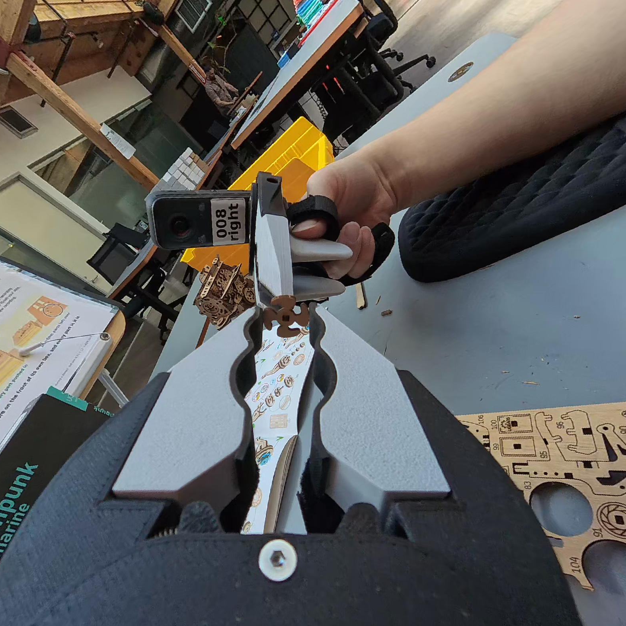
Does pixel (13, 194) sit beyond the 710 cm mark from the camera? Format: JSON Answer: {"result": false}
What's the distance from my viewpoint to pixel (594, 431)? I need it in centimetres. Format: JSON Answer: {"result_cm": 15.6}
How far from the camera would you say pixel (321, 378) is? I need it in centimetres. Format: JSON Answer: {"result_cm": 10.5}
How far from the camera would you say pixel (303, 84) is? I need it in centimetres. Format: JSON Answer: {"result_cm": 156.4}
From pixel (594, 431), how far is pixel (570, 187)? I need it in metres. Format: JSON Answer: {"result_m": 0.169}
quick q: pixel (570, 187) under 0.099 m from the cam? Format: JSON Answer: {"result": false}
